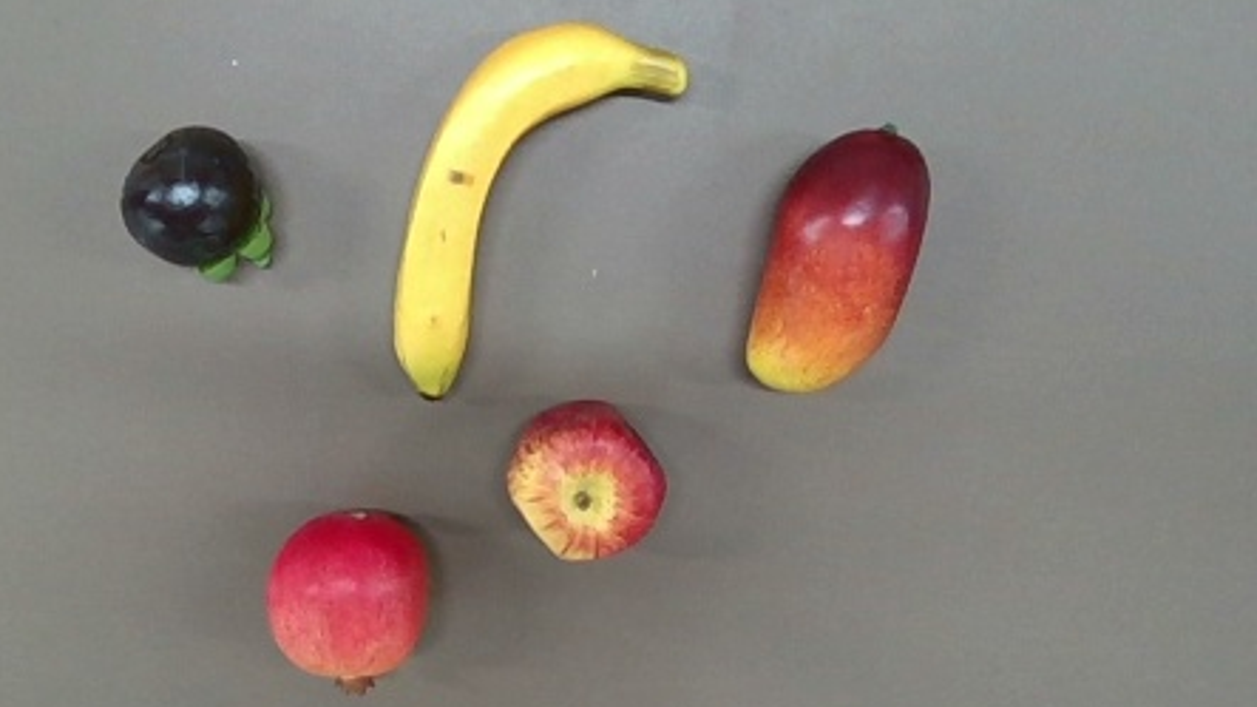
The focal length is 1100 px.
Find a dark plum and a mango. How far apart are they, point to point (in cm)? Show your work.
Dark plum: at (194, 200), depth ≈ 47.3 cm
Mango: at (835, 259), depth ≈ 45.9 cm
Difference in the image plane ≈ 27.3 cm
Depth difference = 47.3 − 45.9 = 1.4 cm
Total distance = √(difference in the image plane² + depth difference²) = √(27.3² + 1.4²) = 27.3 cm
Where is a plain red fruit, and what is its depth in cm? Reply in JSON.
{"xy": [353, 600], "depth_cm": 49.3}
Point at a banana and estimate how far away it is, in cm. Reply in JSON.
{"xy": [475, 188], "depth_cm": 48.2}
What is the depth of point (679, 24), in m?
0.496
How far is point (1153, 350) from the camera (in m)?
0.513
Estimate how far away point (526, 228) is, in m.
0.518
